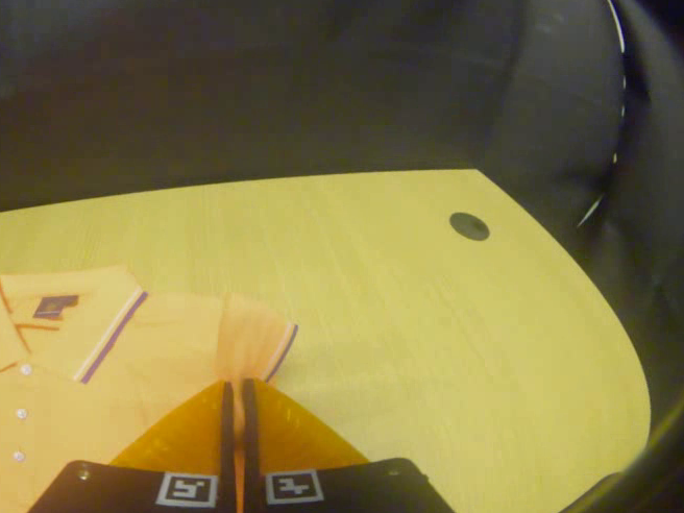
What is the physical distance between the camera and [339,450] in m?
0.09

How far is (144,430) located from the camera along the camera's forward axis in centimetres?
15.6

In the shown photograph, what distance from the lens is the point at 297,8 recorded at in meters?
0.25

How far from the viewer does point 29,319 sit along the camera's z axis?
0.575 ft

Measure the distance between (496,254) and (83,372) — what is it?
41.1 centimetres

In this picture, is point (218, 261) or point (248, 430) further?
point (218, 261)

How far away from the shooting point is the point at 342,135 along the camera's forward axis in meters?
0.40

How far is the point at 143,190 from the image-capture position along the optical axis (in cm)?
34.4

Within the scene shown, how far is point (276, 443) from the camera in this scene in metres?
0.09

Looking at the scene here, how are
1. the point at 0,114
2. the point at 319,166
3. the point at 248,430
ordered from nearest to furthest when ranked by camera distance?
the point at 248,430
the point at 0,114
the point at 319,166

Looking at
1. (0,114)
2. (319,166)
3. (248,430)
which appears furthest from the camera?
(319,166)

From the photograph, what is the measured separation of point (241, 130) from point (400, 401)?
1.110 ft

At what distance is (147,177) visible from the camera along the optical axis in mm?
334

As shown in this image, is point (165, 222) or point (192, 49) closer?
point (192, 49)

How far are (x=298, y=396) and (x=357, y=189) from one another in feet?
0.98

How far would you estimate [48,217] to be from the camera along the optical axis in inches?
10.96

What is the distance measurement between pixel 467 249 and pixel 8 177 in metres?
0.56

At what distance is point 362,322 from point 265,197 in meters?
0.21

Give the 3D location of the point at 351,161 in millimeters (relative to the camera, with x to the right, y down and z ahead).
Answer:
(18, -142, 431)

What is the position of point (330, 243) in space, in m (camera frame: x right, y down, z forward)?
(-0.011, -0.014, 0.329)

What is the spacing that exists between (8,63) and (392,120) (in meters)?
0.47

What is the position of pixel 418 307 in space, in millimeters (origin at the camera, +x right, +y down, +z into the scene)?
(68, 49, 282)

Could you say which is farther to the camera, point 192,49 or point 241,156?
point 241,156
